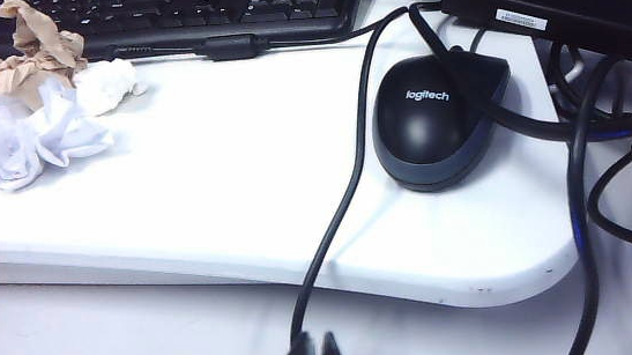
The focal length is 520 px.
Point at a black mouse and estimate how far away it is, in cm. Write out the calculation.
Position in the image: (431, 135)
Opposite edges: (375, 98), (489, 134)
Size in the image = √((489 − 375)² + (134 − 98)²) = 120 px
Physical size ≈ 5.6 cm
Depth = focal length × physical size / size in the image = 520 × 5.6 / 120 = 24.3 cm
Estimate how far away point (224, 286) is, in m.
0.28
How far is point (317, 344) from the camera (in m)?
0.09
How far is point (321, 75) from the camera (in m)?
0.34
